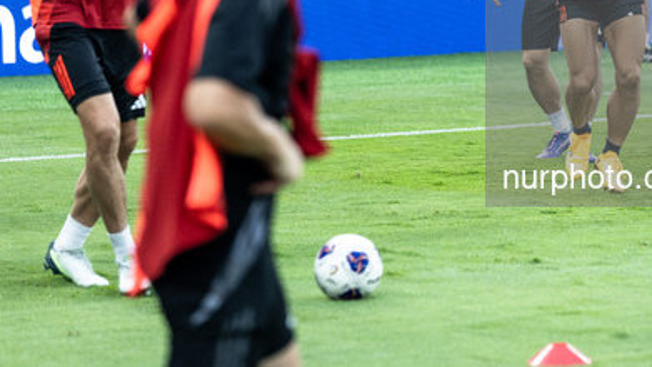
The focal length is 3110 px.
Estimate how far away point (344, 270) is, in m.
12.211
